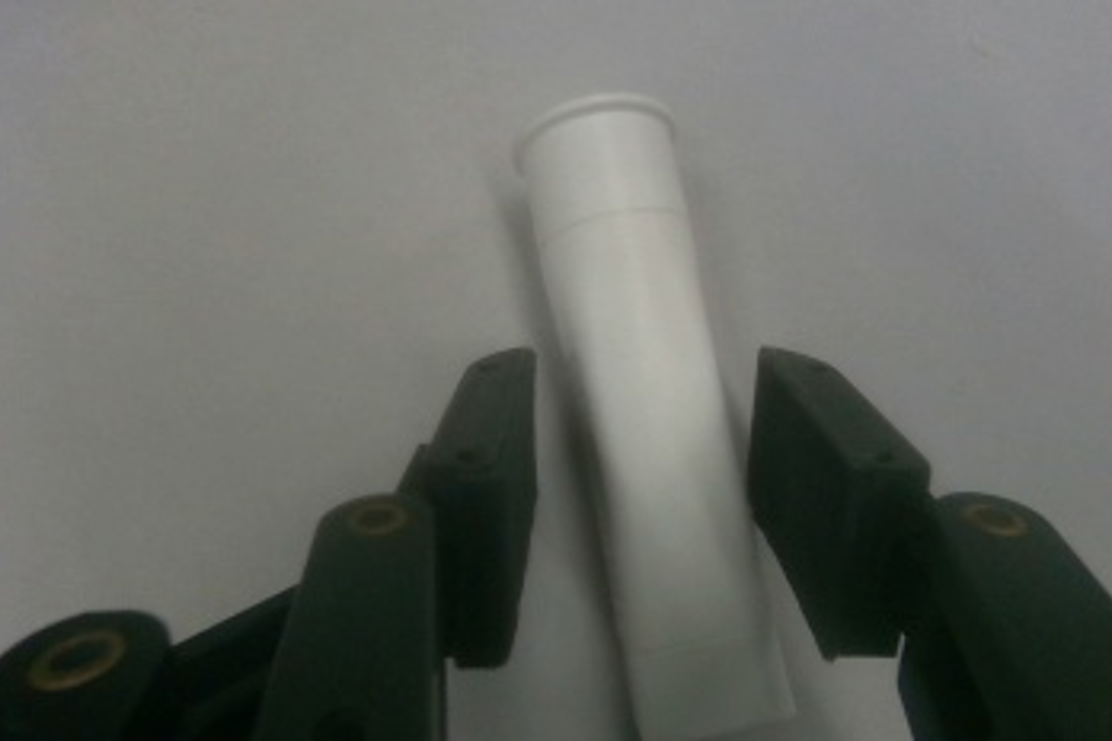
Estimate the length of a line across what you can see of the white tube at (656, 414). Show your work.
Physical size ≈ 1.7 cm
Endpoints: (593, 428), (725, 400)
Size in the image = √((725 - 593)² + (428 - 400)²) = 135 px
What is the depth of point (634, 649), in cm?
8.0
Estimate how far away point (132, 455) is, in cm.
11.4
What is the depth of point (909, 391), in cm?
12.0
